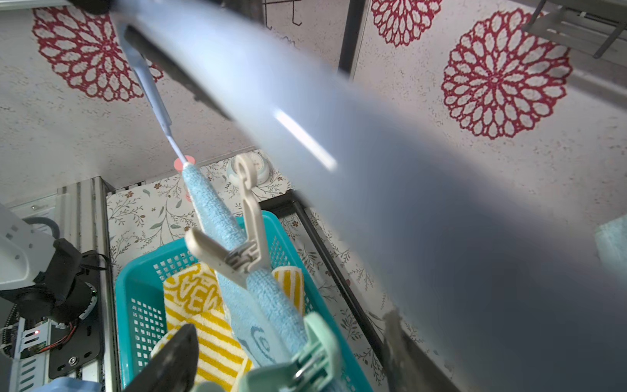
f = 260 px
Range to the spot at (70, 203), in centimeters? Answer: ~55.4 cm
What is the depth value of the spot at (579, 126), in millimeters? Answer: ~443 mm
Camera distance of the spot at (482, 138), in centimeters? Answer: ~56.9 cm
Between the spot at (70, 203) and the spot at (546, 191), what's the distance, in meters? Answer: ~0.990 m
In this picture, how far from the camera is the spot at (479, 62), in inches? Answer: ~20.6 in
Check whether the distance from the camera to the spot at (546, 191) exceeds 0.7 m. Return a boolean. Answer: false
